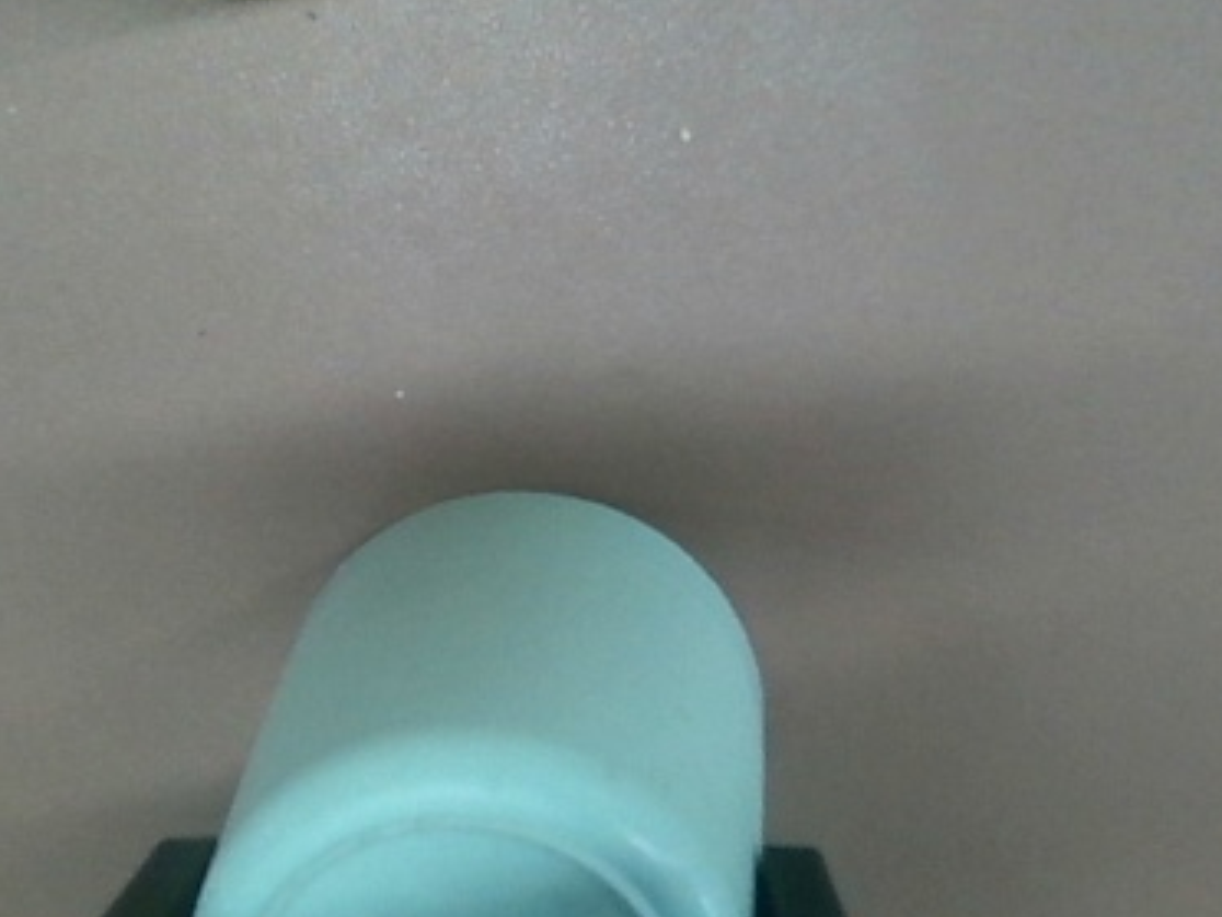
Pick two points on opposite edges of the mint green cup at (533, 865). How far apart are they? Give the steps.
True span ≈ 5.4 cm
Endpoints: (220, 841), (751, 882)
Apparent span = √((751 - 220)² + (882 - 841)²) = 533 px
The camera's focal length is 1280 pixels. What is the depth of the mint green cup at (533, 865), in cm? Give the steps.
Depth = focal length × true span / apparent span = 1280 × 5.4 / 533 = 13.0 cm
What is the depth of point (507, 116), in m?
0.190
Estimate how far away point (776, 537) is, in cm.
19.7
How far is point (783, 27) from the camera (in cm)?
18.7
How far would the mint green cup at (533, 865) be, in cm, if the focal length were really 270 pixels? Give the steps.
Depth = focal length × true span / apparent span = 270 × 5.4 / 533 = 2.7 cm
